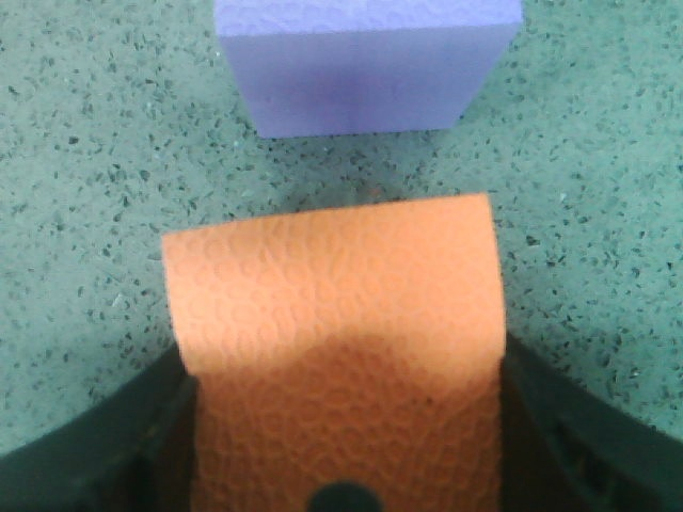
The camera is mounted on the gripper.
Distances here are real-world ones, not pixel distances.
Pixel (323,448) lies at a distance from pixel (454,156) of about 9.9 centimetres.
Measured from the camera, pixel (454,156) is 15.9 centimetres away.
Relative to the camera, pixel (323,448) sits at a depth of 9.0 centimetres.
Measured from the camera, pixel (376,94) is 13.1 centimetres away.
